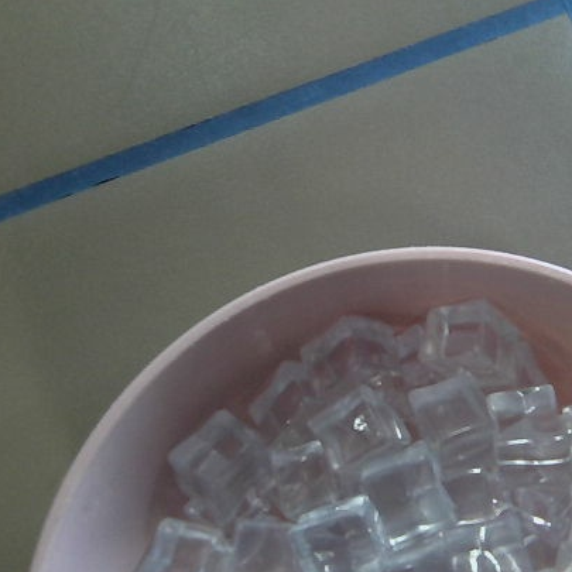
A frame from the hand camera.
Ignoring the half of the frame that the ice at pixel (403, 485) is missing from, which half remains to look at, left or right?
right
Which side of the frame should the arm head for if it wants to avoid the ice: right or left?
left
